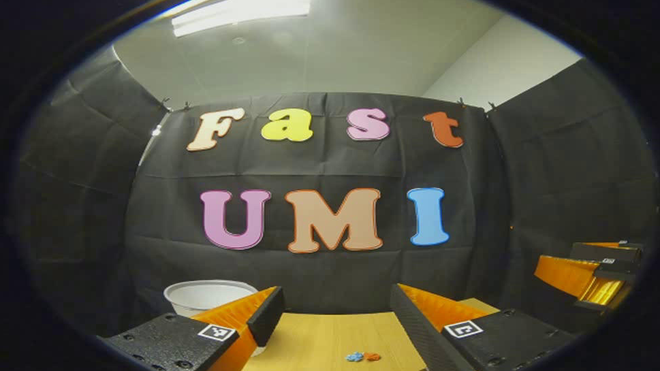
[INFO] camera depth of the spot at [411, 320]: 0.090 meters
[INFO] depth to the spot at [193, 327]: 0.059 meters
[INFO] range to the spot at [426, 341]: 0.065 meters
[INFO] the spot at [362, 267] depth: 0.617 meters
[INFO] nearer of the spot at [242, 310] and the spot at [437, 350]: The spot at [437, 350]
[INFO] distance from the spot at [362, 267] to the spot at [411, 320]: 0.568 meters
[INFO] the spot at [228, 308] camera distance: 0.087 meters
